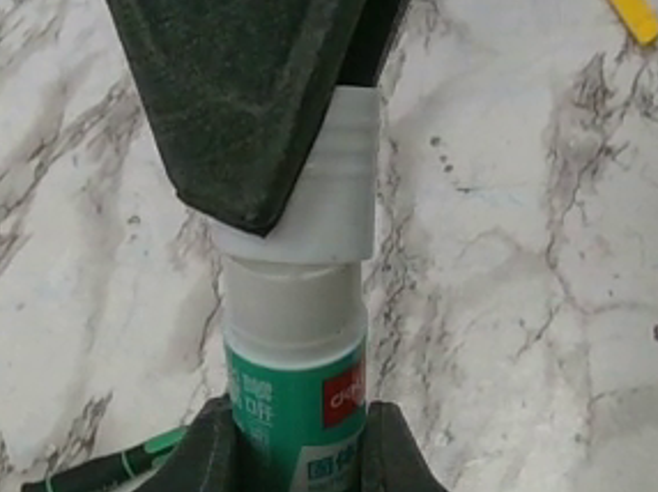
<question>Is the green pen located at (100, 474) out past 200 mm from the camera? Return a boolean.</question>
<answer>true</answer>
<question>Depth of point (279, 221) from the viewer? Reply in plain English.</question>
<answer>The camera is 106 mm from point (279, 221).</answer>
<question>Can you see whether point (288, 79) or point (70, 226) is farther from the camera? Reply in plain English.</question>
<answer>Point (70, 226) is further.</answer>
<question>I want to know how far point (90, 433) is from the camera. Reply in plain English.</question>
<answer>It's 424 mm away.</answer>
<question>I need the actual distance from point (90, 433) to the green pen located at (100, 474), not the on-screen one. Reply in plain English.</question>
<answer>Somewhere around 34 mm.</answer>
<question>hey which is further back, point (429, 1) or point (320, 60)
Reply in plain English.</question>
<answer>Point (429, 1), by depth.</answer>
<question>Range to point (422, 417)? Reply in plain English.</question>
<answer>That's 389 mm.</answer>
